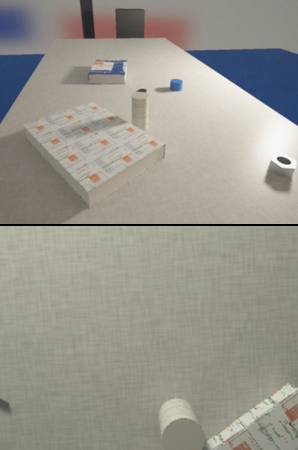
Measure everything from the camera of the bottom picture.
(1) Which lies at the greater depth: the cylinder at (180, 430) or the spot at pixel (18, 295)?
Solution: spot at pixel (18, 295)
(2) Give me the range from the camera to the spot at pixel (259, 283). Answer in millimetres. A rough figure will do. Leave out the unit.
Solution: 446
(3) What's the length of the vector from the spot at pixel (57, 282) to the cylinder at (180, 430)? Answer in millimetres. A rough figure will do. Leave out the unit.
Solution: 190
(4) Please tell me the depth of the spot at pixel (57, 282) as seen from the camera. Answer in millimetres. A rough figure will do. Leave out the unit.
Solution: 444
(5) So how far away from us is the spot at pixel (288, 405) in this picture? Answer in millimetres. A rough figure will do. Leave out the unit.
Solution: 422
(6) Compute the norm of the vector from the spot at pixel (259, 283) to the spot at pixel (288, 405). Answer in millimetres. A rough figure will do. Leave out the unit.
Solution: 124
